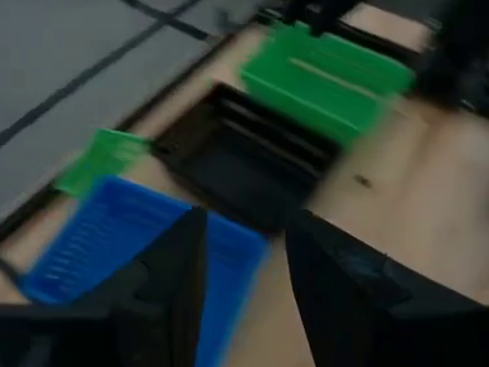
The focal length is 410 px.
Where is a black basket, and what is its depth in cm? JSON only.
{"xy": [250, 159], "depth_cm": 44.7}
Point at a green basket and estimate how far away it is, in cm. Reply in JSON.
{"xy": [322, 78], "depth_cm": 49.6}
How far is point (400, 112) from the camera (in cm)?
67.6
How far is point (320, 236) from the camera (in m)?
0.09
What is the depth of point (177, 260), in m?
0.07
